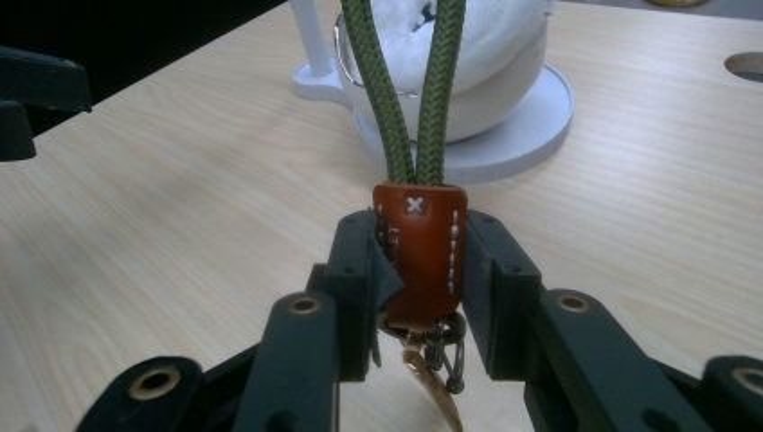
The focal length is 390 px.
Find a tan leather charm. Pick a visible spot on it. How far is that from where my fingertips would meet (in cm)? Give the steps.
Where the fingertips would meet: pixel (411, 238), depth ≈ 11.2 cm
Tan leather charm: pixel (421, 211), depth ≈ 8.0 cm
Forward = object depth − fingertip depth = 8.0 − 11.2 = -3.2 cm
Right of the fingertips ≈ 0.0 cm
Down from the fingertips ≈ -0.7 cm
Straight-line distance = √(forward² + right² + down²) = √((-3.2)² + 0.0² + (-0.7)²) = 3.3 cm
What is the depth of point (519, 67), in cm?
21.2
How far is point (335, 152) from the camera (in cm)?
30.9
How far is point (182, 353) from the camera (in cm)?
20.9
